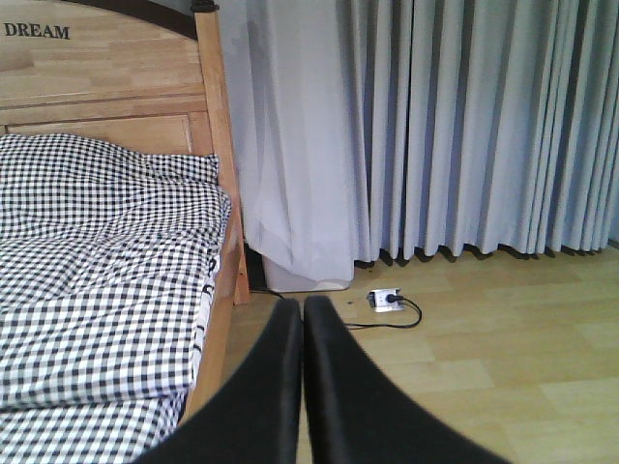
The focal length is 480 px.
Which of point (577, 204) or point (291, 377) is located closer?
point (291, 377)

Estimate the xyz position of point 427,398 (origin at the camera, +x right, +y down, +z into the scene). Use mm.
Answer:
(350, 518, 1340)

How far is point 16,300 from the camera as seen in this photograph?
83.8 centimetres

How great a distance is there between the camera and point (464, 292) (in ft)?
5.92

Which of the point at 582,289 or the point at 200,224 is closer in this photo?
the point at 200,224

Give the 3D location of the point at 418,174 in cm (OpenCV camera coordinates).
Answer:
(45.4, -14.2, 184.8)

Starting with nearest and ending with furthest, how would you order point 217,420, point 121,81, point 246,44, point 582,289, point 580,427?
point 217,420 → point 580,427 → point 121,81 → point 246,44 → point 582,289

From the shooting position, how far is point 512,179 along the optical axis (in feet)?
6.24

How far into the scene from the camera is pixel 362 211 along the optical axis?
6.143ft

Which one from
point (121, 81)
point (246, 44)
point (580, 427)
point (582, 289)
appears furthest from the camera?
point (582, 289)

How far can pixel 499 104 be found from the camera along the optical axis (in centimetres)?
178.6

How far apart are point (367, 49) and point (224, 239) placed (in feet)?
2.82

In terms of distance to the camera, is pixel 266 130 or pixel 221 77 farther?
pixel 266 130

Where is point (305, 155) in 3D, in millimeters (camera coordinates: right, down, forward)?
(18, -197, 1678)

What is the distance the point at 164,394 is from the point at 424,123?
1381mm

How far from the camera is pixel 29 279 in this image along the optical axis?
2.971ft

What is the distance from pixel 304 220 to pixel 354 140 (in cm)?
35.4

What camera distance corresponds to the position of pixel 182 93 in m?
1.50

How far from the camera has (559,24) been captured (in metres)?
1.68

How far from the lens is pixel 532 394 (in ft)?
4.37

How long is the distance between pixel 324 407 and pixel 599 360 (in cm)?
168.3

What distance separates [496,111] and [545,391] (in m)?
0.99

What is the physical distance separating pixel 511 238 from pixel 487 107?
566mm
